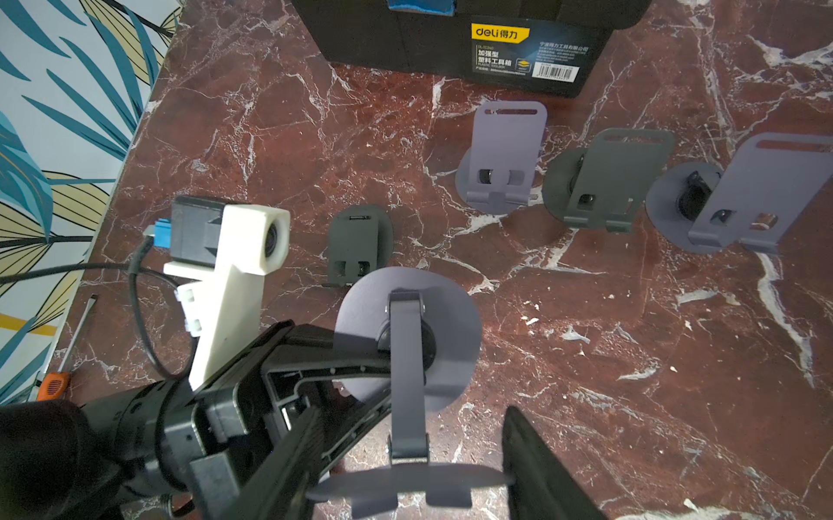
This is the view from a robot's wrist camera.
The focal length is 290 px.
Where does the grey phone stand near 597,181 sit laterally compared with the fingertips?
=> With respect to the gripper tips, the lateral displacement of the grey phone stand near 597,181 is 160 mm to the right.
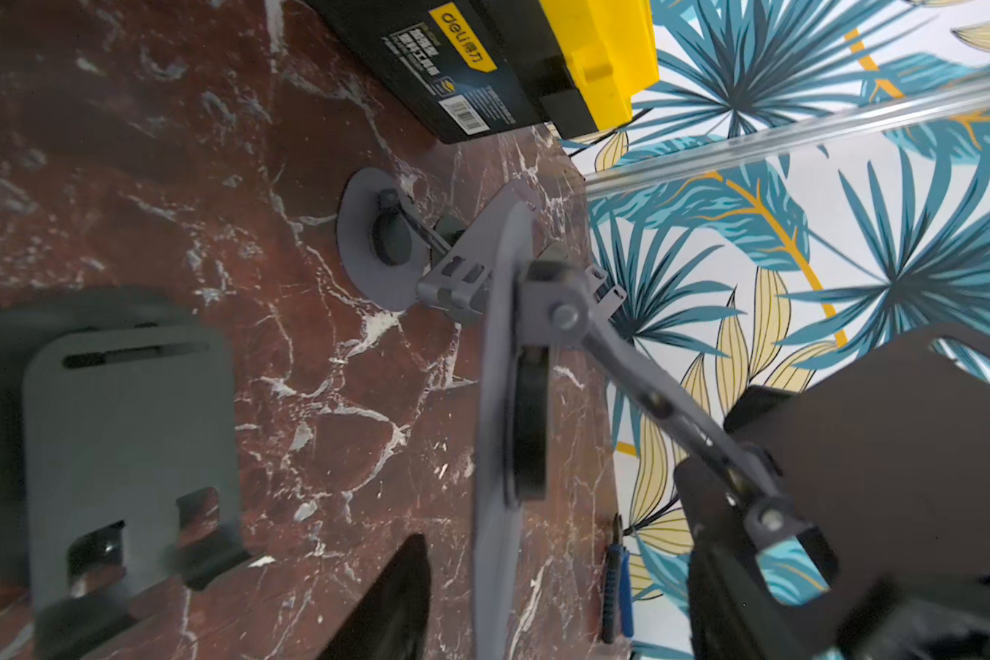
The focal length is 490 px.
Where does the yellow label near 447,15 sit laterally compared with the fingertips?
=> With respect to the gripper tips, the lateral displacement of the yellow label near 447,15 is 64 mm to the left.
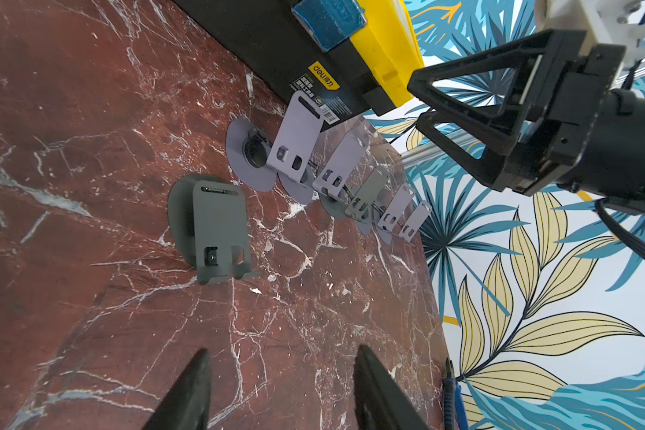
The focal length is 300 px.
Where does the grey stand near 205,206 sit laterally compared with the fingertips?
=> With respect to the gripper tips, the lateral displacement of the grey stand near 205,206 is 66 mm to the left.
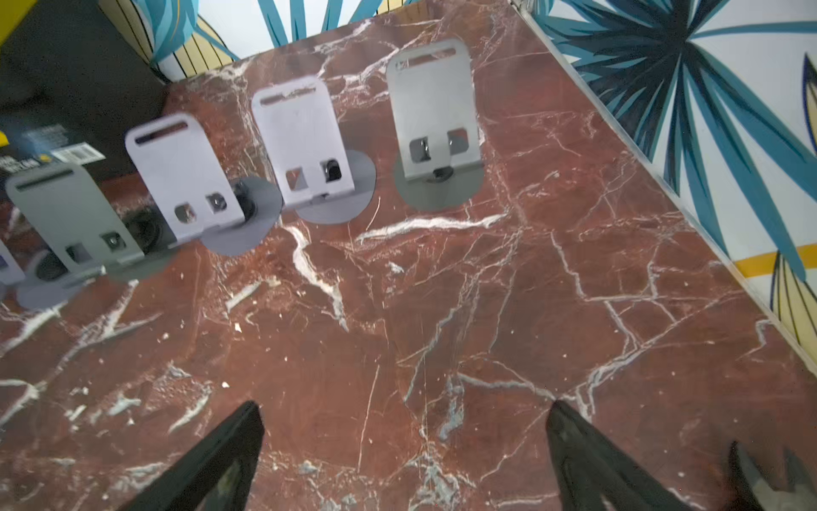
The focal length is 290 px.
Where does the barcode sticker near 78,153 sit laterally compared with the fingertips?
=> With respect to the gripper tips, the lateral displacement of the barcode sticker near 78,153 is 337 mm to the left.
